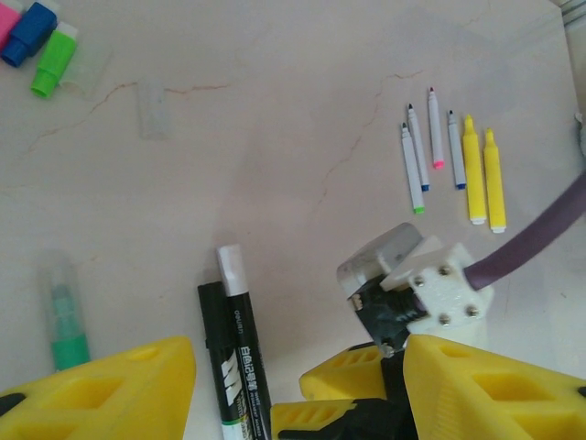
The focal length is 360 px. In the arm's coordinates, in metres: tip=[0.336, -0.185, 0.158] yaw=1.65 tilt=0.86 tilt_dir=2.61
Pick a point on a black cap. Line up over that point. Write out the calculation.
Black cap: at (212, 293)
Spot straight below the gripper: (166, 324)
Gap right in the image ≈ 0.023 m
Gap up in the image ≈ 0.017 m
Image right, in the arm's axes = (cos(yaw), sin(yaw)) = (cos(1.65), sin(1.65)) = (-0.079, 0.997)
Image up, in the arm's axes = (-sin(yaw), cos(yaw)) = (-0.997, -0.079)
Move = gap right × image right + gap up × image up = 0.023 × (-0.079, 0.997) + 0.017 × (-0.997, -0.079) = (-0.019, 0.022) m
New position = tip + move = (0.336, -0.185) + (-0.019, 0.022) = (0.317, -0.163) m
Distance to move = √((-0.019)² + 0.022²) = 0.029 m
Lined up to begin with (within 0.02 m)? 0.029 ≥ 0.02, so no
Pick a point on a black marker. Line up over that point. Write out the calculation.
Black marker: at (221, 341)
Spot straight below the gripper: (166, 324)
Gap right in the image ≈ 0.029 m
Gap up in the image ≈ -0.010 m
Image right, in the arm's axes = (cos(yaw), sin(yaw)) = (cos(1.65), sin(1.65)) = (-0.079, 0.997)
Image up, in the arm's axes = (-sin(yaw), cos(yaw)) = (-0.997, -0.079)
Move = gap right × image right + gap up × image up = 0.029 × (-0.079, 0.997) + (-0.010) × (-0.997, -0.079) = (0.008, 0.030) m
New position = tip + move = (0.336, -0.185) + (0.008, 0.030) = (0.344, -0.155) m
Distance to move = √(0.008² + 0.030²) = 0.031 m
Lined up to begin with (within 0.02 m)? 0.031 ≥ 0.02, so no
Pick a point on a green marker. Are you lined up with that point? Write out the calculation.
Green marker: at (61, 45)
Spot straight below the gripper: (166, 324)
Gap right in the image ≈ -0.068 m
Gap up in the image ≈ 0.148 m
Image right, in the arm's axes = (cos(yaw), sin(yaw)) = (cos(1.65), sin(1.65)) = (-0.079, 0.997)
Image up, in the arm's axes = (-sin(yaw), cos(yaw)) = (-0.997, -0.079)
Move = gap right × image right + gap up × image up = -0.068 × (-0.079, 0.997) + 0.148 × (-0.997, -0.079) = (-0.142, -0.079) m
New position = tip + move = (0.336, -0.185) + (-0.142, -0.079) = (0.194, -0.264) m
Distance to move = √((-0.142)² + (-0.079)²) = 0.162 m
Lined up (within 0.02 m)? 0.162 ≥ 0.02, so no
